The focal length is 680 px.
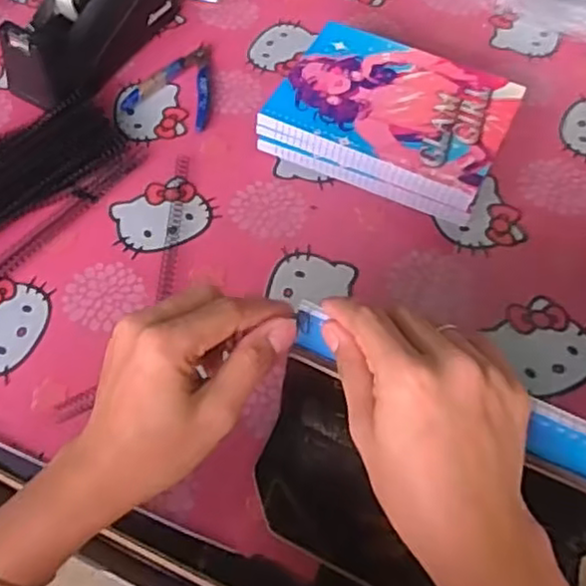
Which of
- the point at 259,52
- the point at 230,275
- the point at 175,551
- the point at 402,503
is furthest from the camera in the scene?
the point at 259,52

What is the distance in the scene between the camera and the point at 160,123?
65.0cm

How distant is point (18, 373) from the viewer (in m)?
0.521

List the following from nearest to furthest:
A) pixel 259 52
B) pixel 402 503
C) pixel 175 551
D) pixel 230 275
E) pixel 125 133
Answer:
pixel 402 503 < pixel 175 551 < pixel 230 275 < pixel 125 133 < pixel 259 52

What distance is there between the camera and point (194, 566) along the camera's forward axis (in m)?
0.471

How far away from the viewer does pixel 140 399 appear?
34.3cm

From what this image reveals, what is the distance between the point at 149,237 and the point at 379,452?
320mm

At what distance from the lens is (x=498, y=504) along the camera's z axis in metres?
0.328

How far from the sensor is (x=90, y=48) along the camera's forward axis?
62.7 cm

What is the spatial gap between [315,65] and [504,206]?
215 millimetres

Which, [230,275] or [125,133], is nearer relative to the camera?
[230,275]

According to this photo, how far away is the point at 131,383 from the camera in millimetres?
345

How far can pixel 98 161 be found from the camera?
24.12 inches

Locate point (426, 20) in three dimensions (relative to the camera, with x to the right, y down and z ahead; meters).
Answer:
(0.147, -0.305, 0.738)

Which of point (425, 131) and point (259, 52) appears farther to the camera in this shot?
point (259, 52)

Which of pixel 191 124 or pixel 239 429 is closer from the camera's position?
pixel 239 429

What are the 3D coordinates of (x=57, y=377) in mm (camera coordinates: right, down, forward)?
(-183, 63, 523)

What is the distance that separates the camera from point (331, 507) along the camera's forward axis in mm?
487

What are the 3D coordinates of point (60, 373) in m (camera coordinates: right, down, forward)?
(-0.182, 0.060, 0.524)

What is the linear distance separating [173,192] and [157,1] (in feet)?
0.786

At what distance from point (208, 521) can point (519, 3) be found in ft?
2.022

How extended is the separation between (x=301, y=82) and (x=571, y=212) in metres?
0.263

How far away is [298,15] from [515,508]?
58.5 cm
